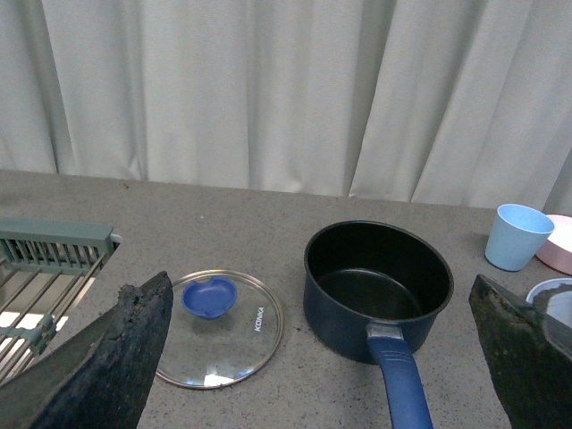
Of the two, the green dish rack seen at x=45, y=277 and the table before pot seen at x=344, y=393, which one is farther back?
The green dish rack.

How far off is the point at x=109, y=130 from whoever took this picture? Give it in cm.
Around 66 centimetres.

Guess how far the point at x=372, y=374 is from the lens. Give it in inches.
Around 15 inches.

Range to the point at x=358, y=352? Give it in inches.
Around 15 inches.

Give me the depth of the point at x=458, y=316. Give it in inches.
Around 18 inches.

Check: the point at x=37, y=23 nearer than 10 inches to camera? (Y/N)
N.

